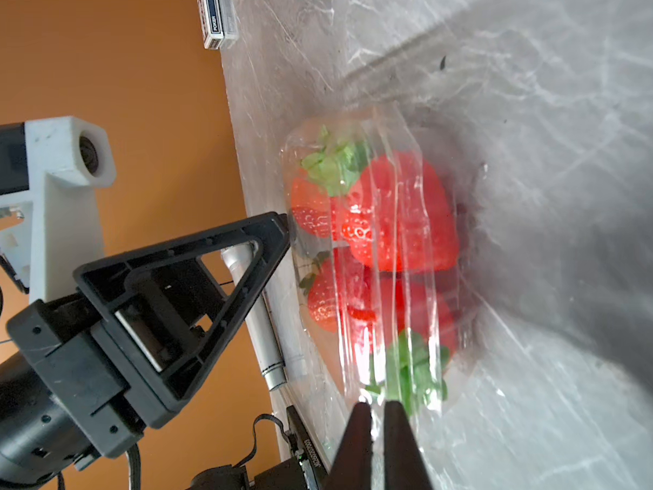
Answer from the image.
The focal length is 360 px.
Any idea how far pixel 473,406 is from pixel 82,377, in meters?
~0.151m
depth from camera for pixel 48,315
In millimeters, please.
~161mm
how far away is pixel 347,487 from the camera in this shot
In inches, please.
~2.7in
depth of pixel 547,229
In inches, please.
~3.5in
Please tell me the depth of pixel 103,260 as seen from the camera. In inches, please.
~6.4in
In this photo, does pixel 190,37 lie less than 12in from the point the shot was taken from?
nope
